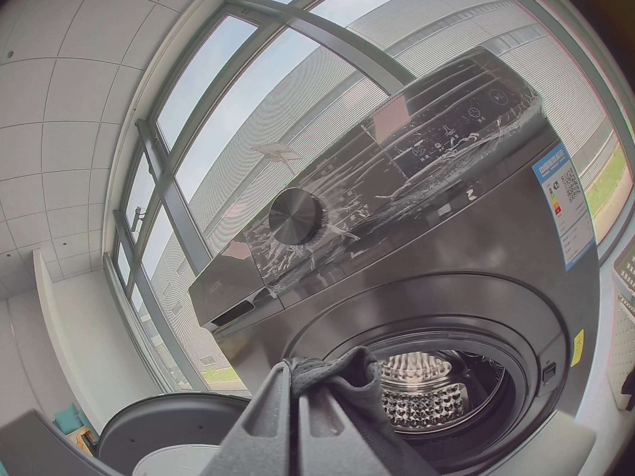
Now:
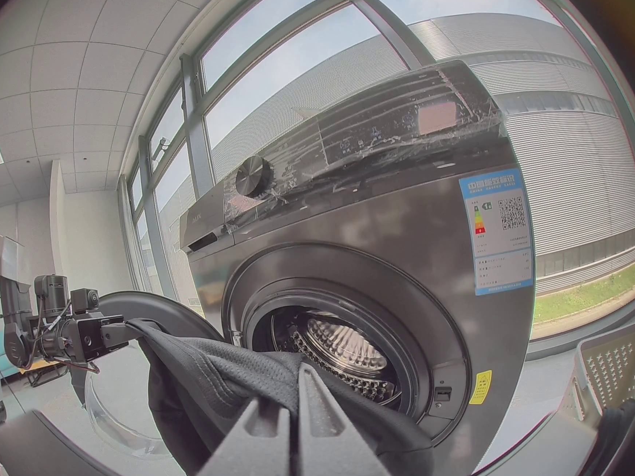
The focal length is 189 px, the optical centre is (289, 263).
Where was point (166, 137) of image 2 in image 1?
[141, 205]
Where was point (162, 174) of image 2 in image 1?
[146, 242]
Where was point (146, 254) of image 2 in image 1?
[147, 325]
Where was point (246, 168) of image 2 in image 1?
[282, 209]
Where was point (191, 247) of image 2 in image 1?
[217, 322]
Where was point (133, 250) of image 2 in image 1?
[133, 324]
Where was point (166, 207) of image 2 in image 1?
[156, 274]
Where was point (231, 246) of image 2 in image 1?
[278, 312]
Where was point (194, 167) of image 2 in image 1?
[176, 227]
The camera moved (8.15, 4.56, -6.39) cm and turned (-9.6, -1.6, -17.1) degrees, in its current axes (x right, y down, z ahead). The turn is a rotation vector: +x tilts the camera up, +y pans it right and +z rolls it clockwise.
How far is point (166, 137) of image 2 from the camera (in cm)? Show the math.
In image 1: (141, 205)
Lens distortion: too large to triangulate
Estimated depth ≈ 169.1 cm
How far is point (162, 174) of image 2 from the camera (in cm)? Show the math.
In image 1: (146, 242)
Lens distortion: too large to triangulate
Estimated depth ≈ 193.3 cm
